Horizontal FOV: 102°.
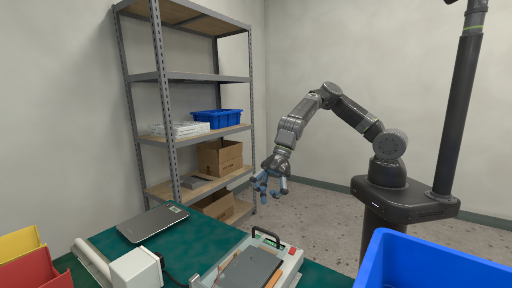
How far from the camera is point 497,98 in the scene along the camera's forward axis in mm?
1727

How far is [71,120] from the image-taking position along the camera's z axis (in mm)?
1251

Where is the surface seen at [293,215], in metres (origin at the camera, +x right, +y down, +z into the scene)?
(0.386, 0.735, 2.165)

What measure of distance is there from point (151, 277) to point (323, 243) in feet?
5.176

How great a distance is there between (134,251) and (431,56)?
2565 mm

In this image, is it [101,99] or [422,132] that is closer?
[101,99]

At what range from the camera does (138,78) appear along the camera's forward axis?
1338 millimetres

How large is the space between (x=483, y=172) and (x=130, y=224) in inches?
106.57

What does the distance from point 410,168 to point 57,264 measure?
2.672 m

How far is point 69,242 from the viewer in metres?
1.308

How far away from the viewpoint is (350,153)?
2472 millimetres

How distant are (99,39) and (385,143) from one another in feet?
5.576

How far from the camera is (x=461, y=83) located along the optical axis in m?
0.657

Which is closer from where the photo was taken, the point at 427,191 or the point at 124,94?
the point at 427,191

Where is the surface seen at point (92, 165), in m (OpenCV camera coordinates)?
(-1.057, 0.139, 1.362)

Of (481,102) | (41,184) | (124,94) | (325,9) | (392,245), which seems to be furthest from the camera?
(325,9)

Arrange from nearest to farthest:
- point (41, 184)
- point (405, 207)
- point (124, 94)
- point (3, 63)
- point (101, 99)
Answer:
point (405, 207) → point (3, 63) → point (41, 184) → point (101, 99) → point (124, 94)

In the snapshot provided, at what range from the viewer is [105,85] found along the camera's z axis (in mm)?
1373

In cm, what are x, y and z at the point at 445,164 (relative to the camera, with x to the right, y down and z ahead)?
(64.8, 7.0, 72.0)

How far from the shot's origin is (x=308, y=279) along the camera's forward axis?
0.554m

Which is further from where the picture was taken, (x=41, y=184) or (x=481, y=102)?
(x=481, y=102)

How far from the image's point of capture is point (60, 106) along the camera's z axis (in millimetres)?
1204

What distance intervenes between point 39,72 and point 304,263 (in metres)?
1.567
